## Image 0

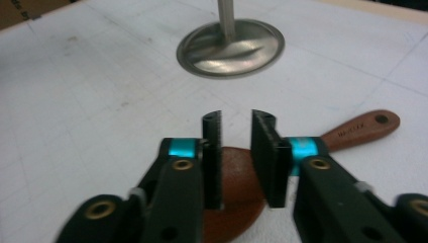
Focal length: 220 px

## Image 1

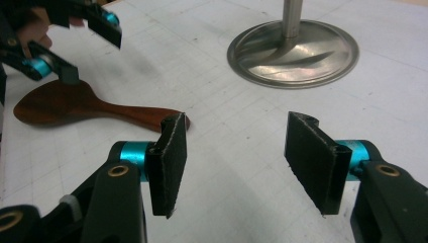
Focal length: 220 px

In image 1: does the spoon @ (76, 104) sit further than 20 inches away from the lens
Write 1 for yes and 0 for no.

0

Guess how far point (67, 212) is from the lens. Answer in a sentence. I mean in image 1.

The z-distance from the camera to point (67, 212) is 2.3 inches.

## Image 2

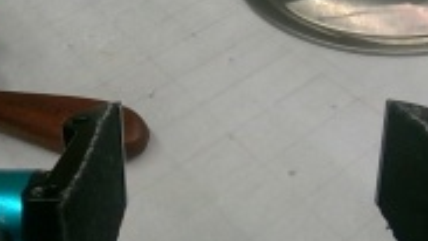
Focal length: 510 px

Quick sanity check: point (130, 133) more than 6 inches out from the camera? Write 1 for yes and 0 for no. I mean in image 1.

1

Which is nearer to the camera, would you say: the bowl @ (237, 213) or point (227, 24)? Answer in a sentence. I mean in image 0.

Looking at the bowl @ (237, 213) and point (227, 24), the camera sits closer to the bowl @ (237, 213).

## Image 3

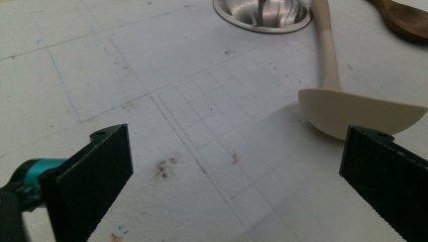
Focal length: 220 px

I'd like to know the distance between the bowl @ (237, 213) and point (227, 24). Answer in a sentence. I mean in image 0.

Measured point to point, the bowl @ (237, 213) and point (227, 24) are 8.8 inches apart.

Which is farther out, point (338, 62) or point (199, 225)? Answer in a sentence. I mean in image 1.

Seen from the camera, of point (338, 62) and point (199, 225) the further one is point (338, 62).

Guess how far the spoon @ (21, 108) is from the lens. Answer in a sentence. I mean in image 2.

The picture puts the spoon @ (21, 108) at a depth of 7.8 inches.

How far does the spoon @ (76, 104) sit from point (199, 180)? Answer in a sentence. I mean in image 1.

Point (199, 180) and the spoon @ (76, 104) sit about 7.0 inches from each other.

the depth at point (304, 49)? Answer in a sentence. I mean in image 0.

The camera is separated from point (304, 49) by 10.8 inches.

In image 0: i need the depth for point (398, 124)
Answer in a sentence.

The z-distance from the camera to point (398, 124) is 6.9 inches.

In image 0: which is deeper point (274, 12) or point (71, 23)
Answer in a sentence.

From the camera's viewpoint, the farther of point (274, 12) and point (71, 23) is point (71, 23).

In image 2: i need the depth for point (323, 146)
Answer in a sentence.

The depth at point (323, 146) is 7.2 inches.

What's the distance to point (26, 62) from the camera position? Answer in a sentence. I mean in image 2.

The range from the camera to point (26, 62) is 9.3 inches.

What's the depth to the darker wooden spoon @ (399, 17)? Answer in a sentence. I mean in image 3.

Relative to the camera, the darker wooden spoon @ (399, 17) sits at a depth of 12.3 inches.

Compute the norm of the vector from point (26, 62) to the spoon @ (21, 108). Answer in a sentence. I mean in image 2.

The real-world distance between point (26, 62) and the spoon @ (21, 108) is approximately 1.8 inches.

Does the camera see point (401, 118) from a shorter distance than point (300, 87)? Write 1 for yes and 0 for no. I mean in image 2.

1

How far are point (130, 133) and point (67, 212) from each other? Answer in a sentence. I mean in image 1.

The distance separating point (130, 133) and point (67, 212) is roughly 6.3 inches.

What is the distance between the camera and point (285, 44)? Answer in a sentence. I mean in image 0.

Point (285, 44) has a depth from the camera of 11.3 inches.

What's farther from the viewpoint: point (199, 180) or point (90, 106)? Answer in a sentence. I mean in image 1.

Measured from the camera, the farther of point (199, 180) and point (90, 106) is point (90, 106).

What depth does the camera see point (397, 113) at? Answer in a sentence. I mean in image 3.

Relative to the camera, point (397, 113) sits at a depth of 5.8 inches.

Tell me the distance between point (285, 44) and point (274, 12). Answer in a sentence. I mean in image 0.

A straight line from point (285, 44) to point (274, 12) would be 3.8 inches long.

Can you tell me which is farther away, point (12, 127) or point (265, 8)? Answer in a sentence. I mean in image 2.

Seen from the camera, of point (12, 127) and point (265, 8) the further one is point (265, 8).

